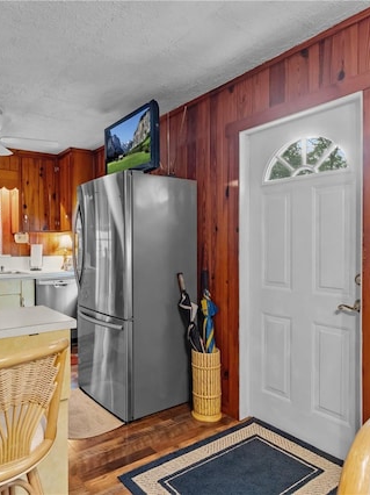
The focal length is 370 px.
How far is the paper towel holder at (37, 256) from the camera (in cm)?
482.0
